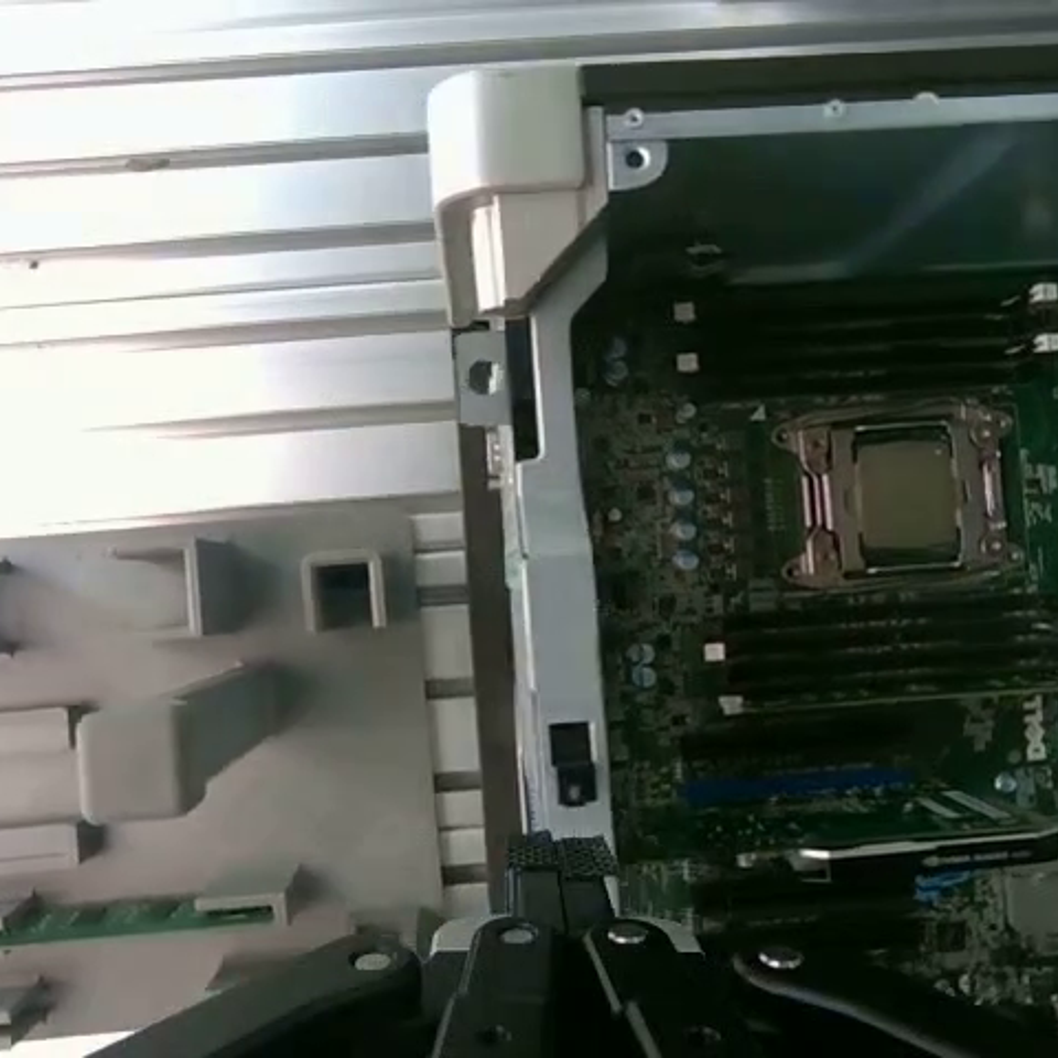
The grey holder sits 36.6 cm from the camera.
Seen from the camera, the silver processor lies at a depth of 35.5 cm.
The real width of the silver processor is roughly 4.1 cm.
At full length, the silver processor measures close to 5.8 cm.
